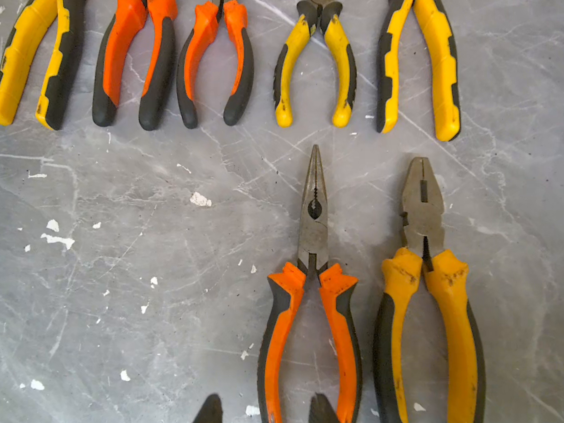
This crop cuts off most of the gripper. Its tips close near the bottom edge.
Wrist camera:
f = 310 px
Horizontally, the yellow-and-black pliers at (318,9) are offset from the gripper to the right.
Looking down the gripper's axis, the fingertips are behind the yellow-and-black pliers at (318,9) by 215 mm.
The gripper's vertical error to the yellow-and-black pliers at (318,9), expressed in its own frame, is 128 mm up.
